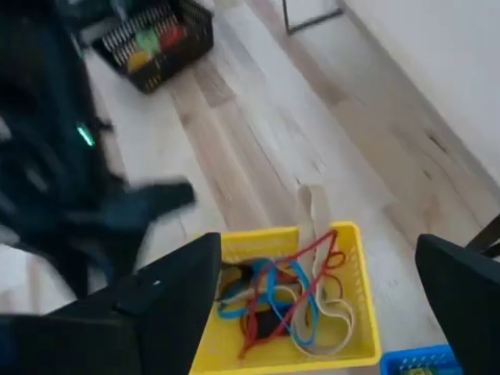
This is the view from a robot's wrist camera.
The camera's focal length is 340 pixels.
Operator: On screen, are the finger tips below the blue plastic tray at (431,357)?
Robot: No.
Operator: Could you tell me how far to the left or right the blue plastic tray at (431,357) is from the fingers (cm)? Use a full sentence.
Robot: The off-center distance of the blue plastic tray at (431,357) from the gripper centerline is 9.6 cm to the right.
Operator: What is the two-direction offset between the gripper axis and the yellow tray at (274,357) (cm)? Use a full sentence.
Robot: The alignment correction needed for the yellow tray at (274,357) in gripper coordinates is 2.2 cm to the left and 18.7 cm down.
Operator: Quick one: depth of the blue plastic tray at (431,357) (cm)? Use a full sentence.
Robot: Relative to the camera, the blue plastic tray at (431,357) sits at a depth of 24.8 cm.
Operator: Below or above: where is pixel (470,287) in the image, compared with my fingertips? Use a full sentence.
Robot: In the image, pixel (470,287) is below the fingertips.
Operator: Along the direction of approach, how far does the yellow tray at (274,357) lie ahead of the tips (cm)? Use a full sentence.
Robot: The axial distance from the jaws to the yellow tray at (274,357) is 12.9 cm.
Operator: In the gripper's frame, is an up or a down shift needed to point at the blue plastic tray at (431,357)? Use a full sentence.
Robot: In gripper coordinates, the vertical direction toward the blue plastic tray at (431,357) is down.
